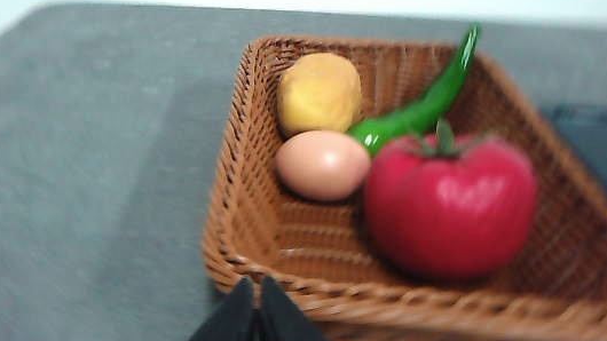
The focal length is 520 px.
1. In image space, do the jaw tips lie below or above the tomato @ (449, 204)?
below
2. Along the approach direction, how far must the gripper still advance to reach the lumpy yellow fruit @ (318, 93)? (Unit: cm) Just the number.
24
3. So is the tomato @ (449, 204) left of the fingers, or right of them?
right
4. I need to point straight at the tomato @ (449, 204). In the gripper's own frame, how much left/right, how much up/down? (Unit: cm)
9 to the right / 3 down
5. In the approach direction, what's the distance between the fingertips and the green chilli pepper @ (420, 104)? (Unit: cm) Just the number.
27
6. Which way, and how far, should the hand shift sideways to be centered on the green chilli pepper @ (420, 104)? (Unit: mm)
119 to the right
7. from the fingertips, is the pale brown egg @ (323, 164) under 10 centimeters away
no
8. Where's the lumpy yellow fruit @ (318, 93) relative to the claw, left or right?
right
